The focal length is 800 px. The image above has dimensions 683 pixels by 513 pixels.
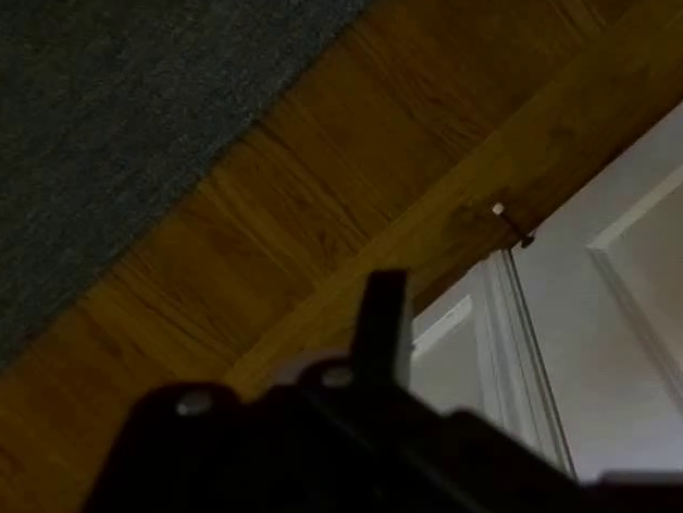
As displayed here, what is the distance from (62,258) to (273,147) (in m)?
0.41

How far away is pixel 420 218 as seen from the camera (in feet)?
4.50

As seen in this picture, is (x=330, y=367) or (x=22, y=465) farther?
(x=22, y=465)

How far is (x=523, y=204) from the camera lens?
4.421 ft

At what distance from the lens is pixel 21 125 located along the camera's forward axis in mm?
1392

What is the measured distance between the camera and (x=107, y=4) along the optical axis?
131.7 cm

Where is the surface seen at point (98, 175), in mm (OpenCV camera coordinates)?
(-392, -134, 1406)

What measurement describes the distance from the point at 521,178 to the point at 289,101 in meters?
0.41

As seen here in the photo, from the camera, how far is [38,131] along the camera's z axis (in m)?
1.39

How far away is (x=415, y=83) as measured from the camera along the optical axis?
51.41 inches

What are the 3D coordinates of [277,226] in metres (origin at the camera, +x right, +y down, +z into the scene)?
(-0.104, -0.052, 1.401)

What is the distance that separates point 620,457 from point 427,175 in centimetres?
73.6

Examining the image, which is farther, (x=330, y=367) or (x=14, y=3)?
(x=14, y=3)

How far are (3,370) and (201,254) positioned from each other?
0.42 metres

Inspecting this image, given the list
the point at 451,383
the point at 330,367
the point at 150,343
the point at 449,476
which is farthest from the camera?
the point at 150,343

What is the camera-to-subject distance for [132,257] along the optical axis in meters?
1.45

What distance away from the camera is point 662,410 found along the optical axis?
0.70 meters

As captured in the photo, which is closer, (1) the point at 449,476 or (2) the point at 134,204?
(1) the point at 449,476

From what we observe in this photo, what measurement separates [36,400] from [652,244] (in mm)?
1128

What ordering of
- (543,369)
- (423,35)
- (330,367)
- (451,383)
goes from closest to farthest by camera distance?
(330,367) → (543,369) → (451,383) → (423,35)

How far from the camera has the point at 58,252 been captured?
145.6 cm

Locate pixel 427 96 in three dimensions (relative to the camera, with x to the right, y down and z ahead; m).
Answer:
(0.143, -0.265, 1.310)

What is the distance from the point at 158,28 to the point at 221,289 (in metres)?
0.44
